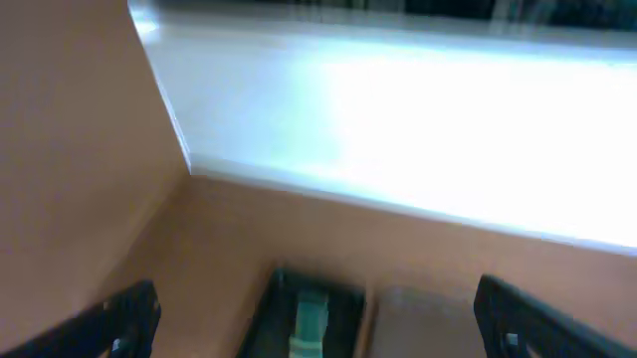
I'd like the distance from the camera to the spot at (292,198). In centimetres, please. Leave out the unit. 79.3
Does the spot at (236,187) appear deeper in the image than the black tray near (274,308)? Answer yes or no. Yes.
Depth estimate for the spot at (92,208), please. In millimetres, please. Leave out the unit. 588
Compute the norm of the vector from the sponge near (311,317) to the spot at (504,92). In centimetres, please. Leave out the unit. 50.5
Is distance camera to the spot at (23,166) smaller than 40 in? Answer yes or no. Yes.
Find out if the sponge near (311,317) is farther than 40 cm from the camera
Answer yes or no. Yes.
